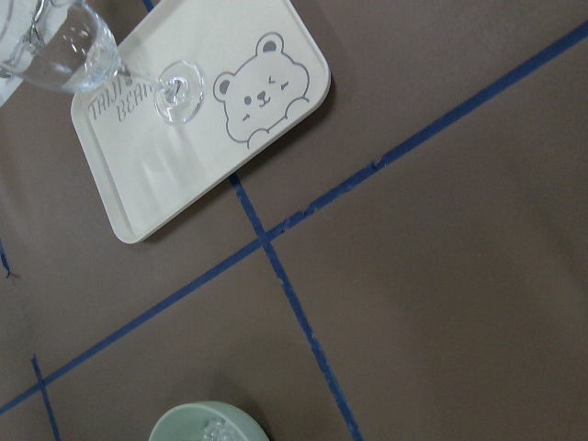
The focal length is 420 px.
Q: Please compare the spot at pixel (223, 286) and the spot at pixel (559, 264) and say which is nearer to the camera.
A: The spot at pixel (559, 264) is closest.
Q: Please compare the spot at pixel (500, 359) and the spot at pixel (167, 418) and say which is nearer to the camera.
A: The spot at pixel (500, 359) is closest.
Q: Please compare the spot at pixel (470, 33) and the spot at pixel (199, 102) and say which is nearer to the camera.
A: The spot at pixel (470, 33) is closest.
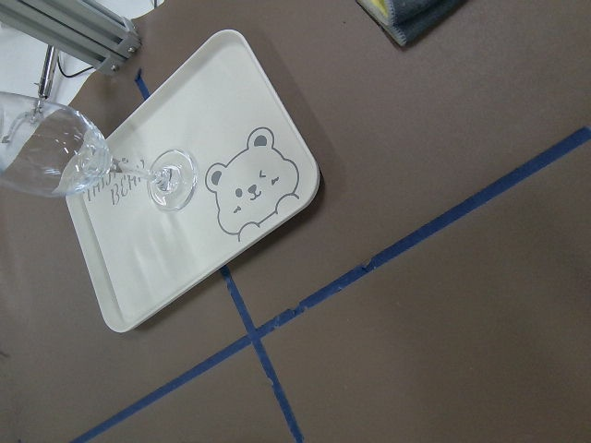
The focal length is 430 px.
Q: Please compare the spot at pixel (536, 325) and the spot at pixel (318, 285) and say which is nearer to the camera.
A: The spot at pixel (536, 325) is closest.
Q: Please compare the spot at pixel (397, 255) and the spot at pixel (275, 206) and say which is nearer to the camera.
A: The spot at pixel (397, 255) is closest.
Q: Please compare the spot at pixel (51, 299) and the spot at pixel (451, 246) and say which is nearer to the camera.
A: The spot at pixel (451, 246) is closest.
